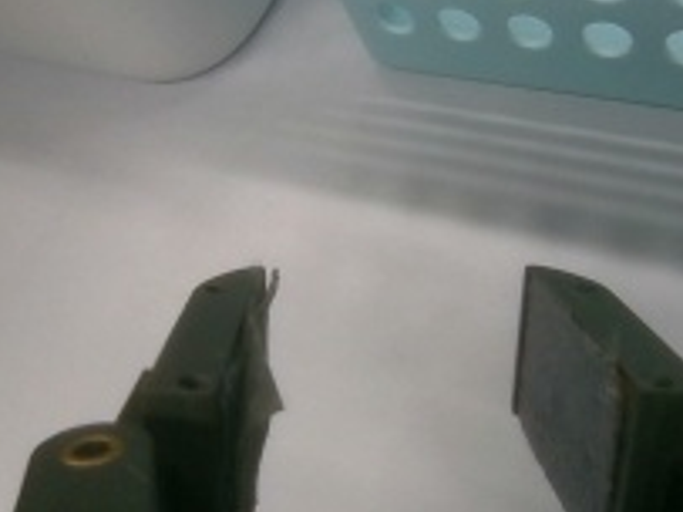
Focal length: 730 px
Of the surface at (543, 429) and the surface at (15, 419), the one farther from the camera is the surface at (15, 419).
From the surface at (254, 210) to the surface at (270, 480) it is 6.4 cm.
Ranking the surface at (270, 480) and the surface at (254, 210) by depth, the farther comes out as the surface at (254, 210).
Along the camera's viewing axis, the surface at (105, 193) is 19.4 cm out.
